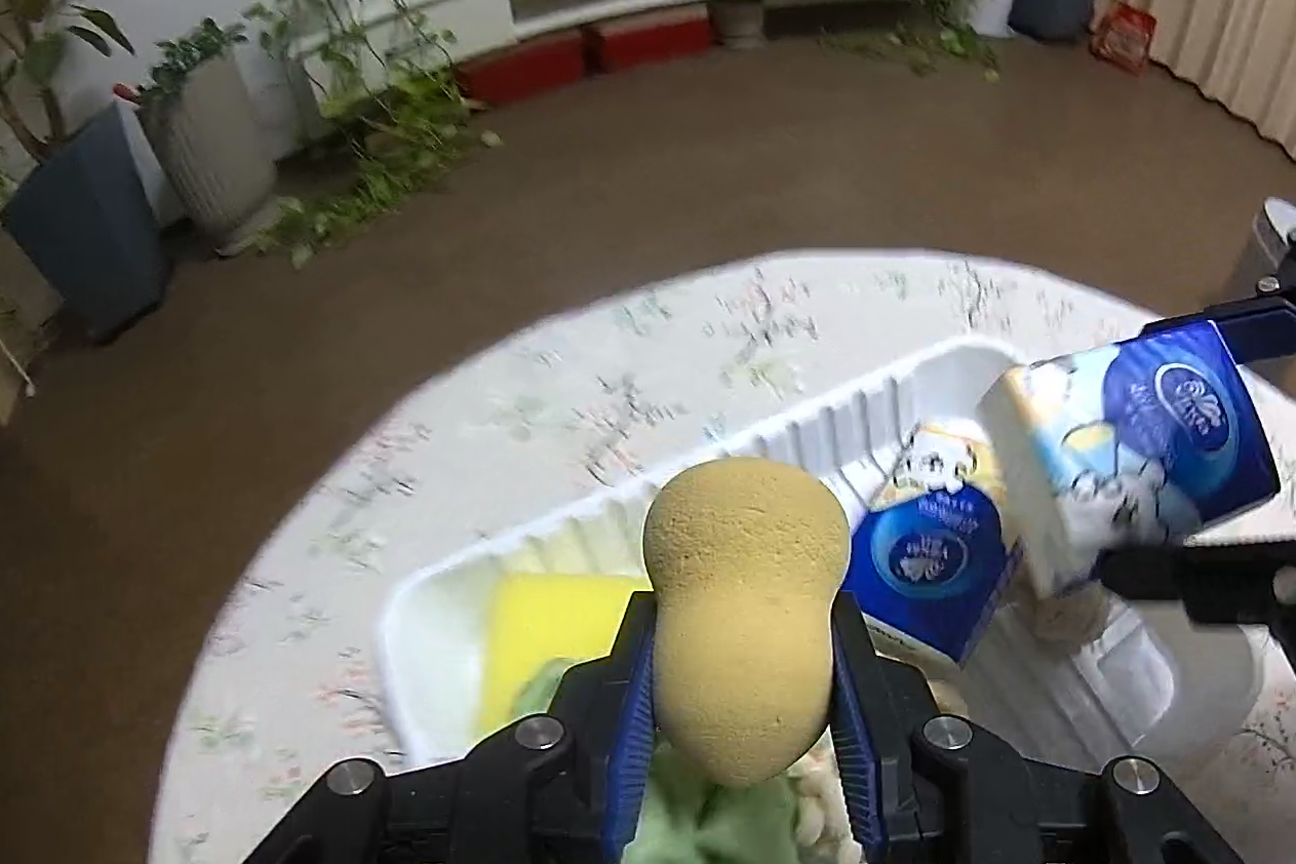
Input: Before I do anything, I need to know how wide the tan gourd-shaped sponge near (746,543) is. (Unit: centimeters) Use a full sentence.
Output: Width-wise, the tan gourd-shaped sponge near (746,543) comes in at 3 cm.
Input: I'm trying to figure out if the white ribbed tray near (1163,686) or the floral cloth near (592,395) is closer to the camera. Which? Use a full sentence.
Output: Comparing how far the white ribbed tray near (1163,686) and the floral cloth near (592,395) are from the camera, the nearer is the white ribbed tray.
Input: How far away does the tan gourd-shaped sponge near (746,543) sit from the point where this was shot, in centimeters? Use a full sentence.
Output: The distance between the lens and the tan gourd-shaped sponge near (746,543) is 10 cm.
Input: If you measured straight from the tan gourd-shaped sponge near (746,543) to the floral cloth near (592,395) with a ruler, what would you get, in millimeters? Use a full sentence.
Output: A string stretched from the tan gourd-shaped sponge near (746,543) to the floral cloth near (592,395) would measure 188 mm.
